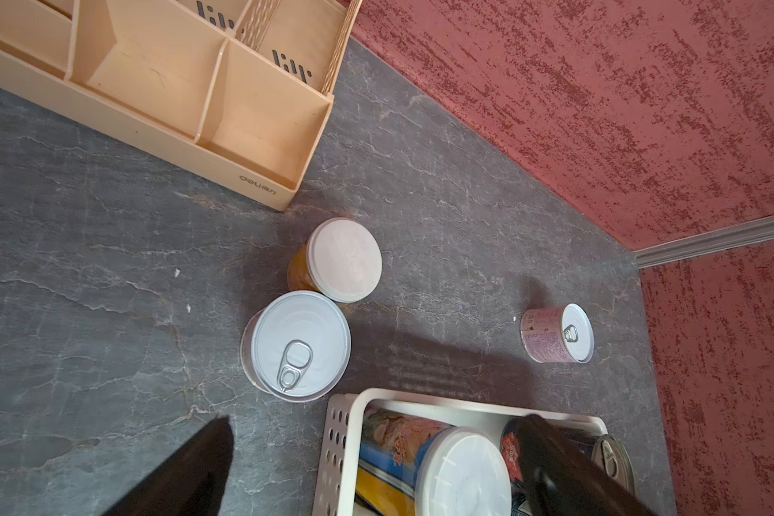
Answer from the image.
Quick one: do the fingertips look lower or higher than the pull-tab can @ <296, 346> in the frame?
lower

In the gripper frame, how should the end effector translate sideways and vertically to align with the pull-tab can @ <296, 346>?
left by 5.8cm, then down by 6.3cm

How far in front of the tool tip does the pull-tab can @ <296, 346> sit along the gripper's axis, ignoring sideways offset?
10.8cm

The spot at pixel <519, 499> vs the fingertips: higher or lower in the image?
lower

